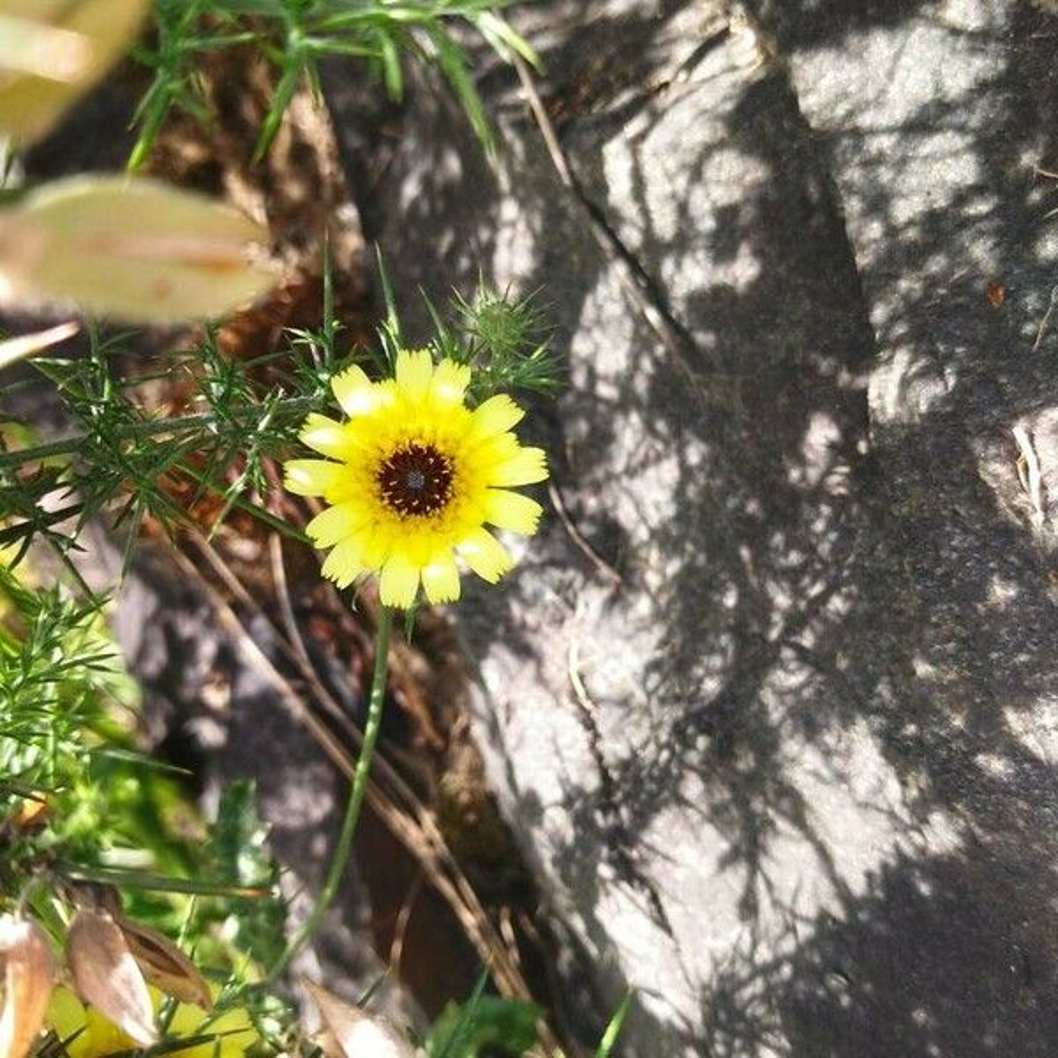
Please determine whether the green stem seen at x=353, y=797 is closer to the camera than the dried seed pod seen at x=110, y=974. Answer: no
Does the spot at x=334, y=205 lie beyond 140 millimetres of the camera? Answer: yes
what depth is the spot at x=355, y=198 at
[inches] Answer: 12.3 inches
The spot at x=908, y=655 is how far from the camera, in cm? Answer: 25.8 centimetres
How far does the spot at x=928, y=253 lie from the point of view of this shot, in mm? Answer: 245 millimetres
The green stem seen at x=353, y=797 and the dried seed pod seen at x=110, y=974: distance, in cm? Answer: 4.2 centimetres
